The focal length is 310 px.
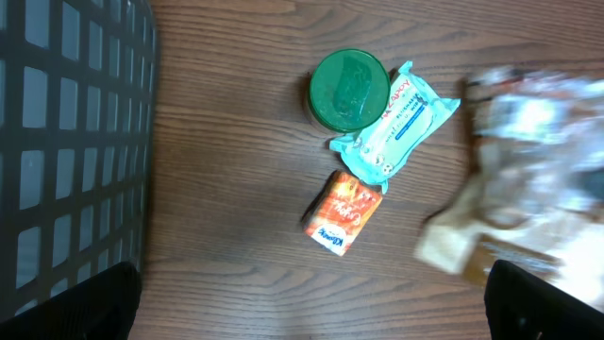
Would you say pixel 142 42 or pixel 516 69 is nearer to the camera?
pixel 142 42

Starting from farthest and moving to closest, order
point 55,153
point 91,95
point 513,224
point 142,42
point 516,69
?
point 516,69, point 513,224, point 142,42, point 91,95, point 55,153

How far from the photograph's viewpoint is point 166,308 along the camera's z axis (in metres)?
0.34

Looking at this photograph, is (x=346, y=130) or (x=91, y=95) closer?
(x=91, y=95)

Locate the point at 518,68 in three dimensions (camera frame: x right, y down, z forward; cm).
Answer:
(23.8, -11.3, 33.5)

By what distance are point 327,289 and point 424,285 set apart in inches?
4.40

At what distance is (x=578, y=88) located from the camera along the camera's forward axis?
0.31 m

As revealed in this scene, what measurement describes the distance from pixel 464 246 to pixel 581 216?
112mm

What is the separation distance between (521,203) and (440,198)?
0.07 meters

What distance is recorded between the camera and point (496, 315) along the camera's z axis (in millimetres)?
89

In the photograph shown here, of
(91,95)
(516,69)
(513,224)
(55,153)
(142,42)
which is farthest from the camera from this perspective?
(516,69)

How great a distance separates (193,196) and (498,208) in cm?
31.9

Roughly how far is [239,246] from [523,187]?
0.30 metres

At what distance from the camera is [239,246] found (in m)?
0.34

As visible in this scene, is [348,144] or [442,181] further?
[442,181]

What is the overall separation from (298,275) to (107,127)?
23.7 centimetres

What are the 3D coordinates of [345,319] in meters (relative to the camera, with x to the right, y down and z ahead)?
(0.050, 0.171, 0.350)

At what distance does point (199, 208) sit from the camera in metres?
0.33

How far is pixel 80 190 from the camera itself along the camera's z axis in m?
0.18

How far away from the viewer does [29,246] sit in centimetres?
14.5

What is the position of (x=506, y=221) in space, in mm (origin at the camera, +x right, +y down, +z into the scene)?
(207, 51, 308)

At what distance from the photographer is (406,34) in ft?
1.07

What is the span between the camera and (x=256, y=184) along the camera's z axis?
0.33 m
